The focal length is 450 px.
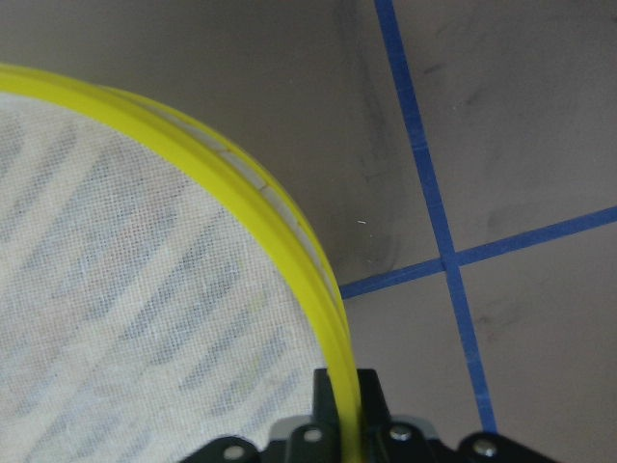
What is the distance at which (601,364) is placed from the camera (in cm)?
30.8

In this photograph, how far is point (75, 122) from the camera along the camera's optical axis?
0.437 ft

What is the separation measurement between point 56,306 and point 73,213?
3.5cm

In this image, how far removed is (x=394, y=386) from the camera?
12.31 inches

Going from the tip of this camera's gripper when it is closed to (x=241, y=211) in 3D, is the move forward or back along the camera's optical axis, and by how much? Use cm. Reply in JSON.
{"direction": "back", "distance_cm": 4.6}

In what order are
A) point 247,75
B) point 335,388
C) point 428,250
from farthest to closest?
point 428,250 > point 247,75 > point 335,388

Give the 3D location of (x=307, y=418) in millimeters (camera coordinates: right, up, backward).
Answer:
(-2, -55, -128)

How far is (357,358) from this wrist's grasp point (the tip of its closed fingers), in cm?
15.3

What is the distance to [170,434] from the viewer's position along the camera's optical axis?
0.164 meters

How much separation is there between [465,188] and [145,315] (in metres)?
0.208

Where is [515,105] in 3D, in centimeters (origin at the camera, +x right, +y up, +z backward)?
(12.2, 7.5, -27.0)

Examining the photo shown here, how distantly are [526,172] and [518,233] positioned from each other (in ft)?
0.131

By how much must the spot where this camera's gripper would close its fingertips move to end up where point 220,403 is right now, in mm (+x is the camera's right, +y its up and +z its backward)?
(-44, -2, 1)

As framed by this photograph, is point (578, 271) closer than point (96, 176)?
No

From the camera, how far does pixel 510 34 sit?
26.1 cm

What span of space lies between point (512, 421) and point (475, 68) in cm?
24.4

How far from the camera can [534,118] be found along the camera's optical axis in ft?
0.891

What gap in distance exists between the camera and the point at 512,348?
306 millimetres

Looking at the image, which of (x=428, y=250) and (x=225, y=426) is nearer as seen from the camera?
(x=225, y=426)

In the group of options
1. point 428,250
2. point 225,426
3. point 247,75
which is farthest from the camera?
point 428,250

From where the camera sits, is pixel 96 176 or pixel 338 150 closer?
pixel 96 176

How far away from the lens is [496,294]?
0.297 m

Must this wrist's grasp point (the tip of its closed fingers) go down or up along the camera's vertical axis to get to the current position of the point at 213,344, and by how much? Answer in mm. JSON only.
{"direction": "up", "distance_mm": 20}

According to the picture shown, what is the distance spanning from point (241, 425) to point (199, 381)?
23 millimetres

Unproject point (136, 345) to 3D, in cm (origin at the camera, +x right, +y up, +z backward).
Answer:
(-6.2, -4.1, -15.5)

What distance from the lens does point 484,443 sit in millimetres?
104
